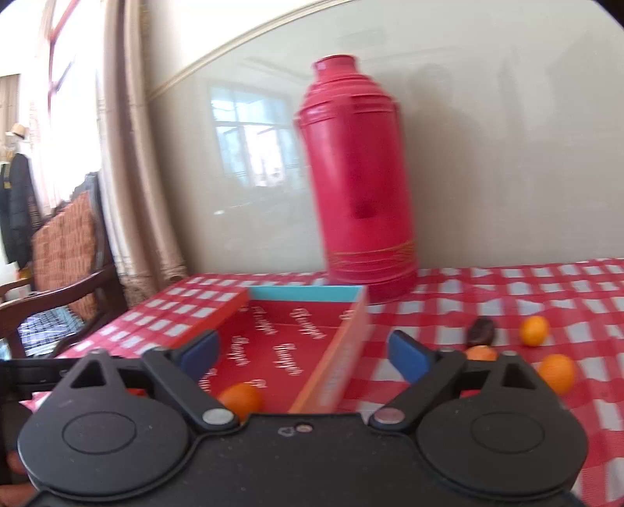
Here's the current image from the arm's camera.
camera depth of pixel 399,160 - 36.5 centimetres
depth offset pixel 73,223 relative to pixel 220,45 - 33.6 centimetres
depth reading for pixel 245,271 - 70.0 centimetres
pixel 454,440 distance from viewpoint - 4.5 centimetres
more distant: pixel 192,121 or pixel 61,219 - pixel 61,219
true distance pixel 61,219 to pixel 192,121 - 94.3 centimetres
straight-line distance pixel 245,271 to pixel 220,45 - 56.7 centimetres
